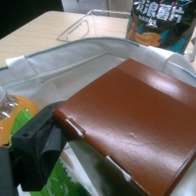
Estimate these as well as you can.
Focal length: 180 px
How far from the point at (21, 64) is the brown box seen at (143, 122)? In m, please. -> Around 0.198 meters, point to point.
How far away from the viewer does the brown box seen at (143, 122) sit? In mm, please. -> It's about 68 millimeters away.
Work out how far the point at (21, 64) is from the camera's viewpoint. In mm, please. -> The point at (21, 64) sits about 226 millimeters away.
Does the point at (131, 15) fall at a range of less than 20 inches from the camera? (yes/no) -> Yes
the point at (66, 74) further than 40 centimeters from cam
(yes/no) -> No
